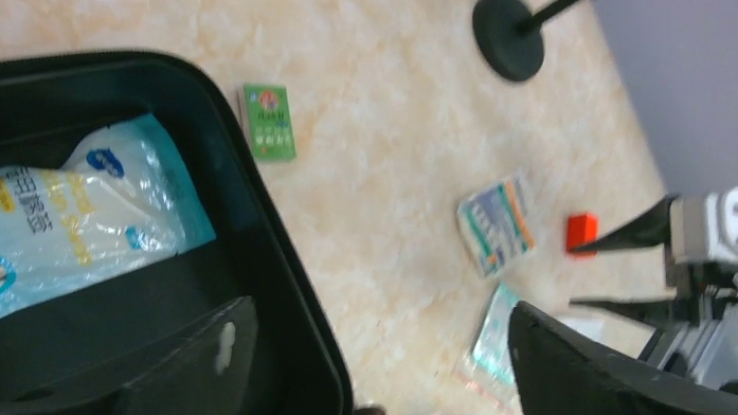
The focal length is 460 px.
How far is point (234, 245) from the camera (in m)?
0.324
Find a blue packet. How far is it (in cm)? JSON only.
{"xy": [34, 232], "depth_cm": 25.2}
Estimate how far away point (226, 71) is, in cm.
35.3
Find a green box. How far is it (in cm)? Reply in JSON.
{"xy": [265, 97], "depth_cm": 34.9}
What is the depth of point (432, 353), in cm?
43.1
